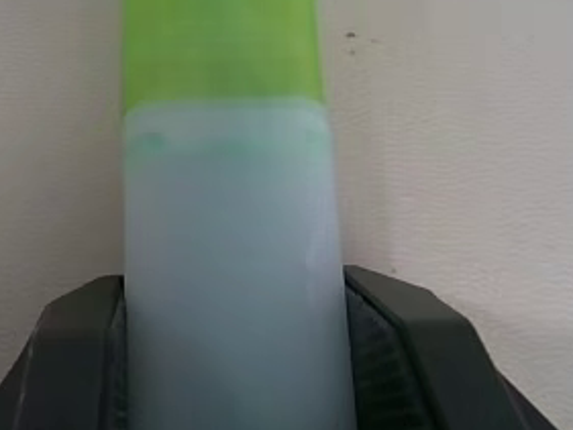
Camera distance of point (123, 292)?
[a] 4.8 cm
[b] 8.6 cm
[b] 8.6 cm
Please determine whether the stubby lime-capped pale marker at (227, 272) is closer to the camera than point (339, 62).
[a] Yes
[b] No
[a] Yes
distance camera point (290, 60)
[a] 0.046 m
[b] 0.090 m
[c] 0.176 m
[b] 0.090 m
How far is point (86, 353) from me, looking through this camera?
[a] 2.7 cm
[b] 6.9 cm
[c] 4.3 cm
[b] 6.9 cm
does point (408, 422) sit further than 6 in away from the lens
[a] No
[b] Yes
[a] No
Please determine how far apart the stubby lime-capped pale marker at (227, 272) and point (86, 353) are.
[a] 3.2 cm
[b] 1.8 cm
[b] 1.8 cm
